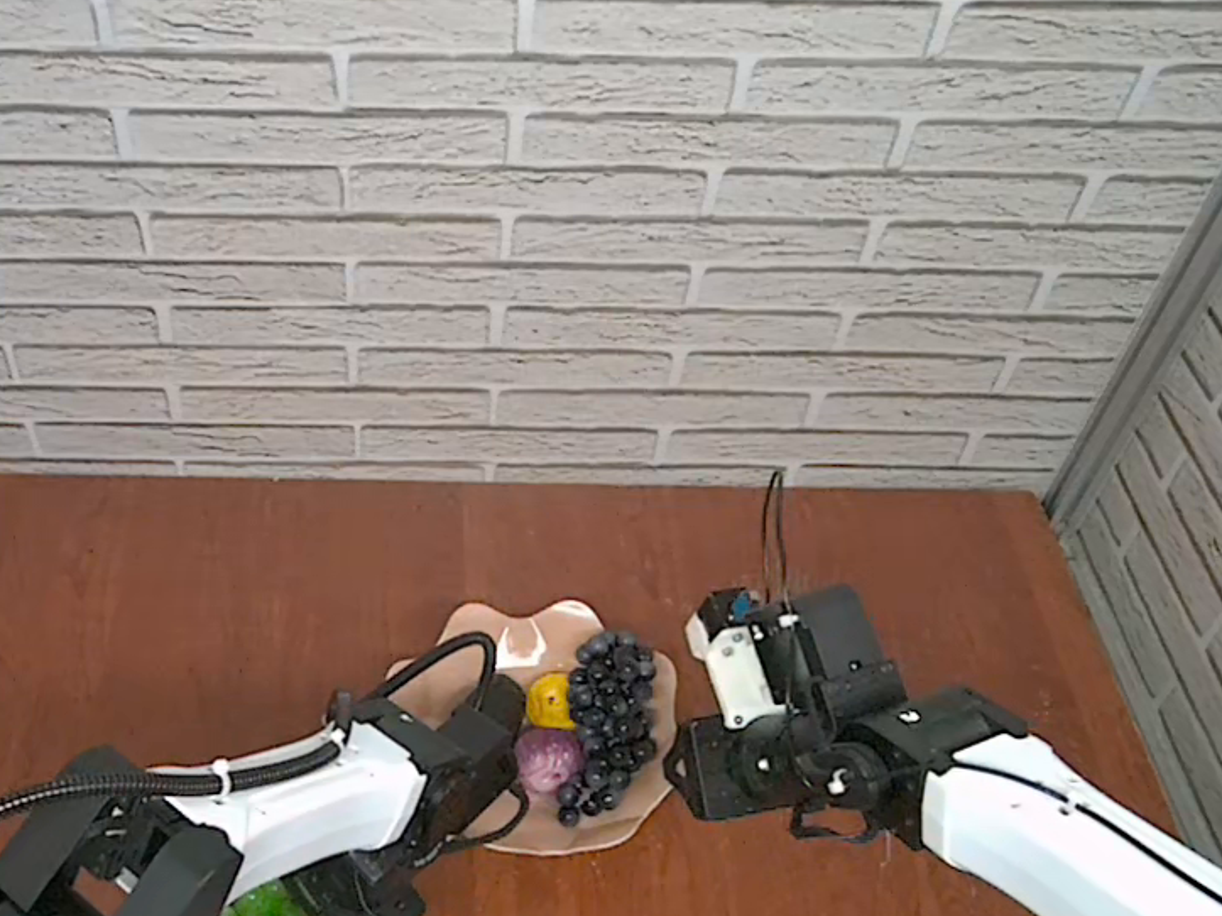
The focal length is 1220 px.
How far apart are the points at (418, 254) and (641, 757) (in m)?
0.479
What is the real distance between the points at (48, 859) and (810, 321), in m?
0.881
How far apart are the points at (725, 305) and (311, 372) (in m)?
0.391
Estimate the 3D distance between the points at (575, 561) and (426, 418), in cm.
20.5
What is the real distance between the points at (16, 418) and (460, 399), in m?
0.440
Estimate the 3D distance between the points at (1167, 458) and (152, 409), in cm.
96.1
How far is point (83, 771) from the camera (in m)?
0.546
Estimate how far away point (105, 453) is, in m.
1.244
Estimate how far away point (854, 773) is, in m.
0.636
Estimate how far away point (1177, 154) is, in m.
1.005
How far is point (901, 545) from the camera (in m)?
1.244
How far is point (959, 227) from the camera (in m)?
1.063
